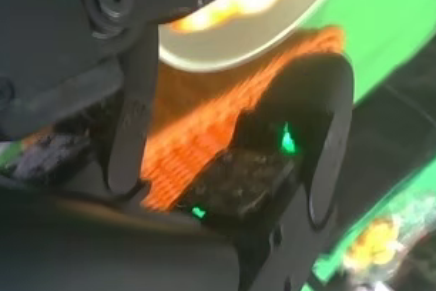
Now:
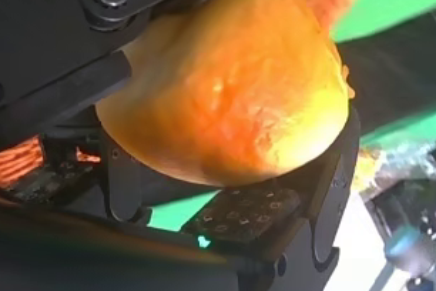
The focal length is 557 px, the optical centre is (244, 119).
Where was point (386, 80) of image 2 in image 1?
[375, 153]
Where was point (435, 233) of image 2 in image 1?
out of view
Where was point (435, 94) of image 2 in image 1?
[419, 152]
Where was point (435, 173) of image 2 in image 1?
out of view
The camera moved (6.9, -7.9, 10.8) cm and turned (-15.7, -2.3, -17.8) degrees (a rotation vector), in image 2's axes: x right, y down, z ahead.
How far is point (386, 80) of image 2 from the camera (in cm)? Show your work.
Match in image 1: (375, 153)
Lens distortion: small
Without the rotation = (375, 153) rotated by (15.7, 2.3, 17.8) degrees = (407, 44)
Disparity in y = 44 − 80 = -36 px
Pixels from centre = 44 − 119 = -75 px
Depth = (focal length × move down − pixels from centre × move ahead) ÷ disparity = (557 × (-7.9) − (-75) × 10.8) ÷ (-36) = (-4400.3 − (-810)) ÷ (-36) = -3590.3 ÷ (-36) = 99.7 cm
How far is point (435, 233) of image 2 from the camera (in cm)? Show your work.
Match in image 1: out of view, so can't triangulate
Estimated depth ≈ 120.3 cm
